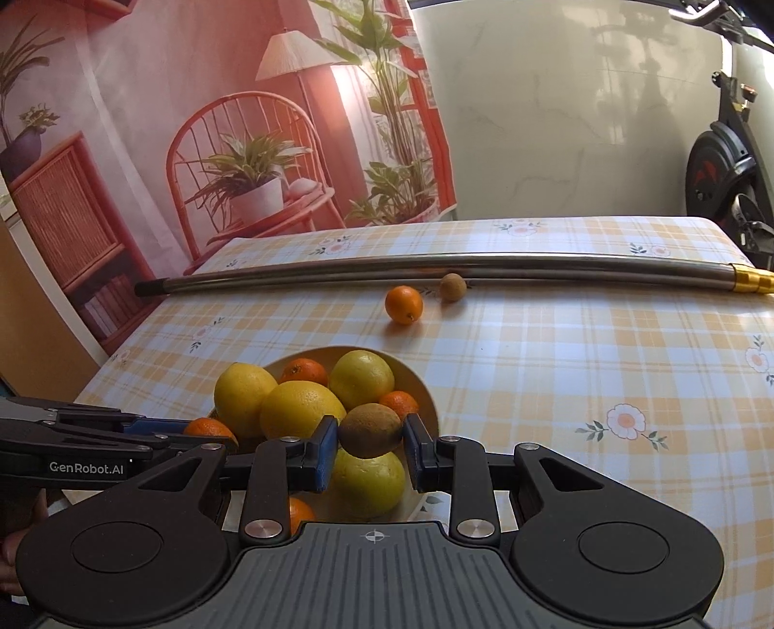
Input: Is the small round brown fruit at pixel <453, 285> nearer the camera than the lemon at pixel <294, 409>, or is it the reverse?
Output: the lemon
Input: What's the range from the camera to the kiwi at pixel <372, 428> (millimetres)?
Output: 136 millimetres
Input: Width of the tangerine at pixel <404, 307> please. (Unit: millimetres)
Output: 36 millimetres
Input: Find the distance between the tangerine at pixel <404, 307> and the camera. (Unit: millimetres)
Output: 329 millimetres
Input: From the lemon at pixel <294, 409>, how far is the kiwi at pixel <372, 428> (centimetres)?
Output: 10.2 centimetres
